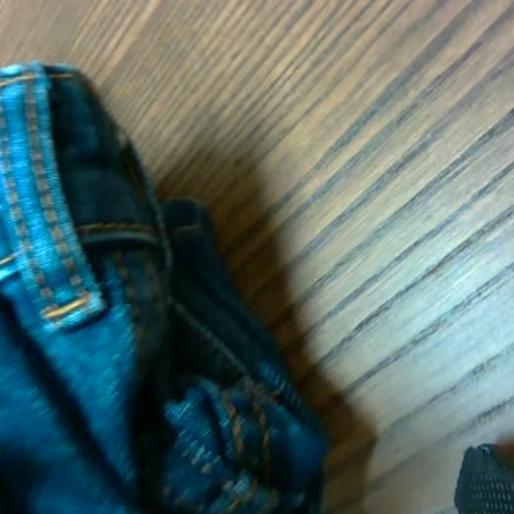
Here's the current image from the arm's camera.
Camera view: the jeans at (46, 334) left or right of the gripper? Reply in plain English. I'd say left.
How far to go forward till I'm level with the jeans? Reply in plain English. Approximately 1.2 cm.
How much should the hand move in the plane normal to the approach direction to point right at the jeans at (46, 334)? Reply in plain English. Move the gripper 3.3 cm left and 2.2 cm up.
